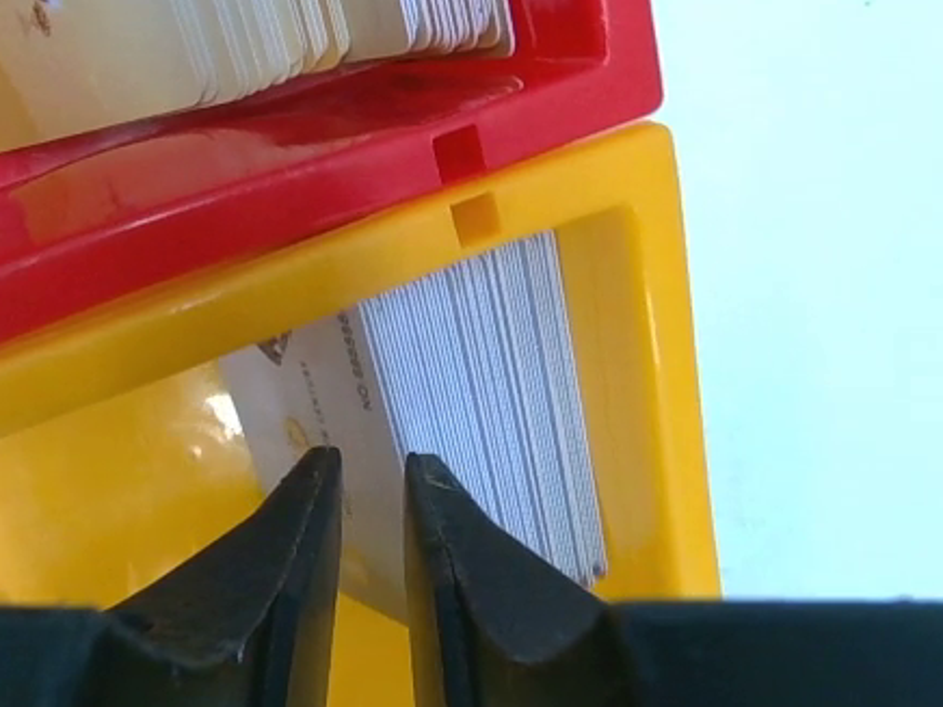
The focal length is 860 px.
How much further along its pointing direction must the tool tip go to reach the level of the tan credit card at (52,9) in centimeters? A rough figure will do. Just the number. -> 6
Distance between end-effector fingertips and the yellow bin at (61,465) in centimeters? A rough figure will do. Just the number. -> 8
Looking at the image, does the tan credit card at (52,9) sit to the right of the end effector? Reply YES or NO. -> NO.
